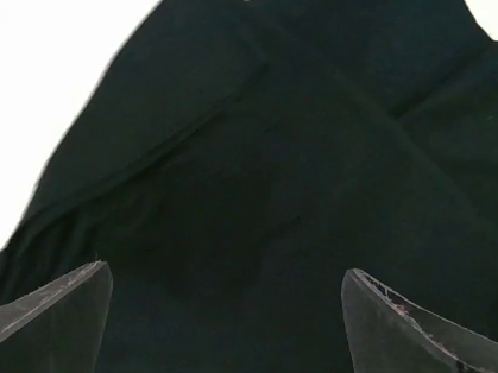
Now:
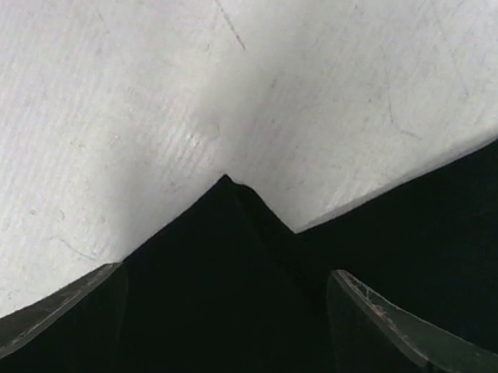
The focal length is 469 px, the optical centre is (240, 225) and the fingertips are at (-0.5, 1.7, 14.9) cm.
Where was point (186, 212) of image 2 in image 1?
[155, 10]
